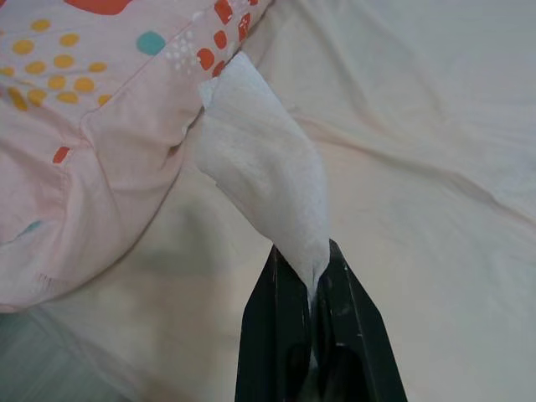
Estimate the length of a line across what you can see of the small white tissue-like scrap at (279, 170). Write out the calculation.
Actual size ≈ 2.6 cm
Opposite edges: (234, 204), (313, 145)
Apparent size = √((313 - 234)² + (204 - 145)²) = 99 px
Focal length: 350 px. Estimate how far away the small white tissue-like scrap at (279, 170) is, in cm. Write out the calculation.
Depth = focal length × actual size / apparent size = 350 × 2.6 / 99 = 9.2 cm
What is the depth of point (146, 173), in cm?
32.1
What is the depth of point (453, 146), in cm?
43.6
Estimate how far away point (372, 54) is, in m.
0.517
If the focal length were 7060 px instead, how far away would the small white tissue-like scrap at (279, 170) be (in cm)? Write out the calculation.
Depth = focal length × actual size / apparent size = 7060 × 2.6 / 99 = 185.4 cm
